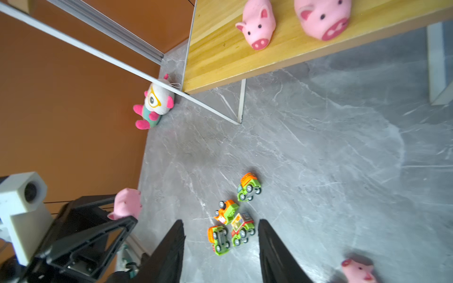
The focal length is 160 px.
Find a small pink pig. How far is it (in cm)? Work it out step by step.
Location: (257, 27)
Edge pixels: (242, 15), (273, 30)
Span in the image = sqrt((273 - 242)^2 + (30 - 15)^2) = 34 px
True span ≈ 3.4 cm
Depth = focal length * true span / span in the image = 160 * 3.4 / 34 = 16.0 cm
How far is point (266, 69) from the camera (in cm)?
16.4
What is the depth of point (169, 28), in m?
0.619
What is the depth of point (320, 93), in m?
0.272
